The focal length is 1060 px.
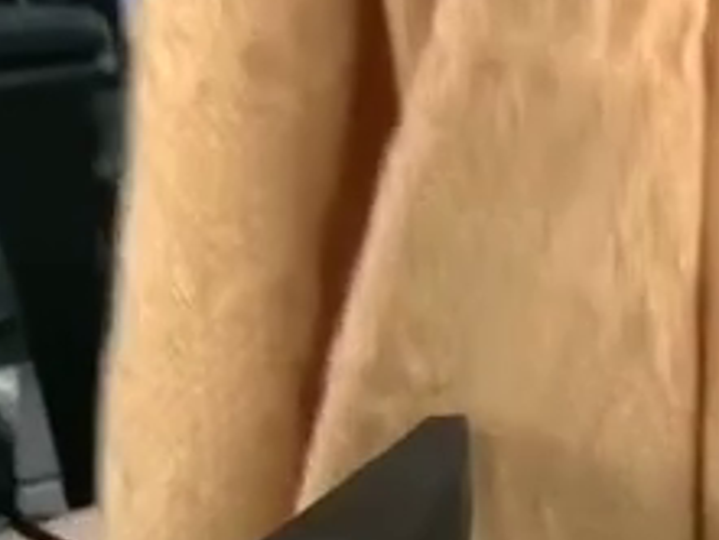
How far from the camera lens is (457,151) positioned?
0.106m

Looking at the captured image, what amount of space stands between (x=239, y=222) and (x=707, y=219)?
5.5 centimetres

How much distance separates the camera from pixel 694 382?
10.6 cm

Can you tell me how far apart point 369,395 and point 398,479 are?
2.4 centimetres

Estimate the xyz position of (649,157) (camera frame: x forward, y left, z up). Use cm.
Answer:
(10.4, -2.9, 1.1)

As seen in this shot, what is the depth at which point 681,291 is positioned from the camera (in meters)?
0.105

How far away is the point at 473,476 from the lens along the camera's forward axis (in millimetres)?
102

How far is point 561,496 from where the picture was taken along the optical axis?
0.105 meters

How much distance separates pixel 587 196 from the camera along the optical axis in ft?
0.340

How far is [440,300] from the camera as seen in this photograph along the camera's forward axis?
0.107m

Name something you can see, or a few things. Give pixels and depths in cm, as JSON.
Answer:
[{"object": "hanging cloth", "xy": [509, 203], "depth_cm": 10.5}]

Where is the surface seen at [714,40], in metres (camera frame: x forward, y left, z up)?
(0.108, -0.038, 0.024)

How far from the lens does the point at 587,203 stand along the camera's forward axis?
0.104 m

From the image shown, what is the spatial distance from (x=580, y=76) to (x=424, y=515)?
0.048 m

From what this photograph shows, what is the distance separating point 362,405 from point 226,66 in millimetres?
45
